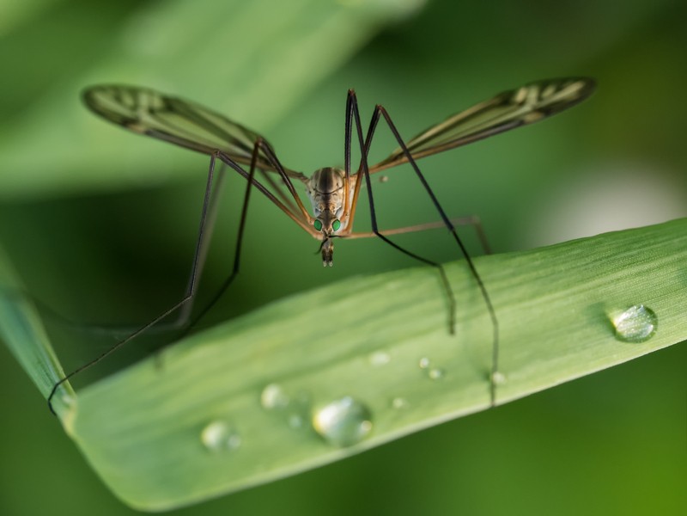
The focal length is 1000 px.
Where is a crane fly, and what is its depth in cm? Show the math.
Location: (323, 181)
Edges: (95, 112), (589, 95)
Span in pixels = sqrt((589 - 95)^2 + (112 - 95)^2) = 494 px
Physical span: about 4.6 cm
Distance = focal length * physical span / span in pixels = 1000 * 4.6 / 494 = 9.3 cm
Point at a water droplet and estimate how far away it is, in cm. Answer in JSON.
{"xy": [343, 421], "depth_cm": 6.5}
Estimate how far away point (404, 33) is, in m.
0.115
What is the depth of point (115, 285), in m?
0.104
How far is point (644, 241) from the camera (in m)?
0.071
